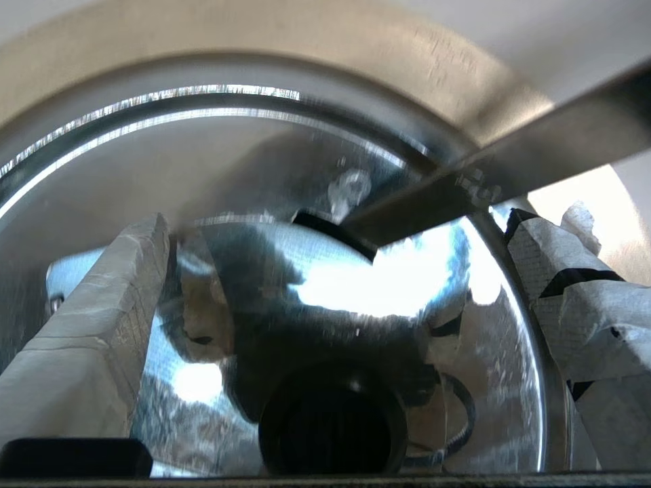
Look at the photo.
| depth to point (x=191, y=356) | 11.1 centimetres |
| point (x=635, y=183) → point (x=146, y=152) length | 16.3 centimetres |
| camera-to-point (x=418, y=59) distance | 14.1 centimetres |
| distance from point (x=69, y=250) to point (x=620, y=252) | 17.5 centimetres |
